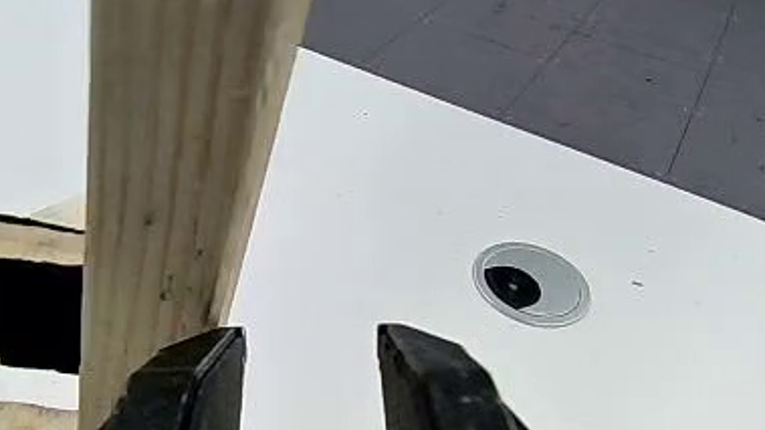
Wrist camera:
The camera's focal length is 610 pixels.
How wide is the round grey grommet, for grasping purposes, in m? No need to be exact. Answer: 0.06 metres.
i need the depth for the round grey grommet
In m, please. No need to be exact. Answer: 0.31 metres.
